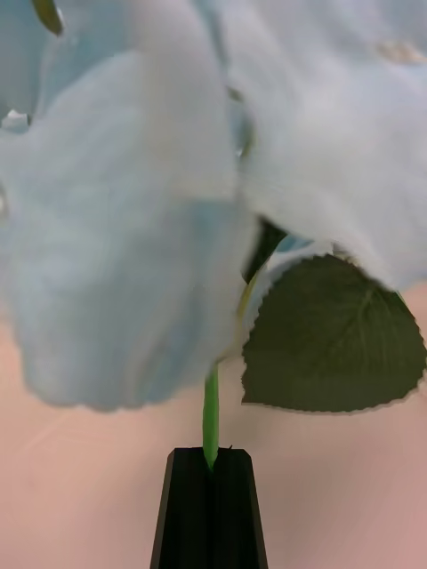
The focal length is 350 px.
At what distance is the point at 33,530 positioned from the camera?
0.18m

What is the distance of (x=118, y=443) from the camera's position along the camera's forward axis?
0.20 meters

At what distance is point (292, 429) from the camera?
0.23 m

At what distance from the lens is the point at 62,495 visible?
0.19 m

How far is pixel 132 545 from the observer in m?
0.20

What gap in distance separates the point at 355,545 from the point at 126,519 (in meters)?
0.16

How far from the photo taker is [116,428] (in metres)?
0.20

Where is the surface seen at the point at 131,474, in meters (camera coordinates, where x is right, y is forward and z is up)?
(-0.046, 0.199, -0.109)

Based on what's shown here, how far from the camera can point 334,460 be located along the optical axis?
0.24 m

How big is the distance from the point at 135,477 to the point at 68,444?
4.4cm

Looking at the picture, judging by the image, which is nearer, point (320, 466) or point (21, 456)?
point (21, 456)

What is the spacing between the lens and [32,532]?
0.18 meters

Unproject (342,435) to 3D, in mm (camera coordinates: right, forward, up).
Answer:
(92, 242, -105)

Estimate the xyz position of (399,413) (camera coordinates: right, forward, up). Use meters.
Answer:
(0.140, 0.257, -0.096)

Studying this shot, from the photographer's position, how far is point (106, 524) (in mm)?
194

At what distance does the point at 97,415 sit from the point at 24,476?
1.85 inches

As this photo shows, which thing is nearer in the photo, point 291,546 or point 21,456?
point 21,456

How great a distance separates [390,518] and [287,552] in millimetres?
84
